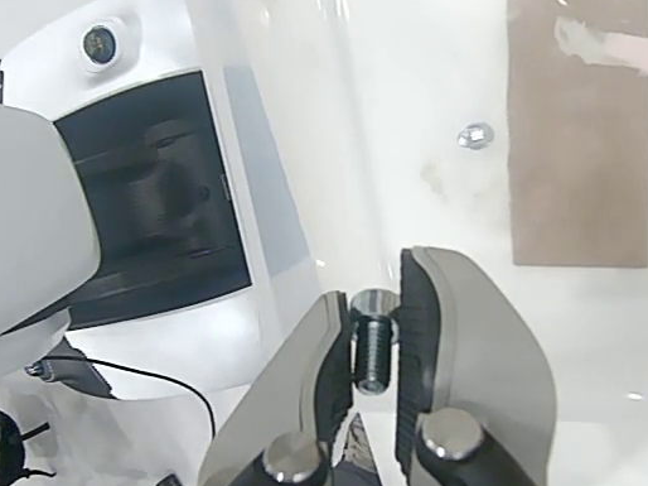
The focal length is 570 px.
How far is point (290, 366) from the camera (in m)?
0.104
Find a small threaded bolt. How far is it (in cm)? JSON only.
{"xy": [375, 304], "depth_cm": 12.0}
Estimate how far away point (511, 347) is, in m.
0.099
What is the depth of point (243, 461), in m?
0.087
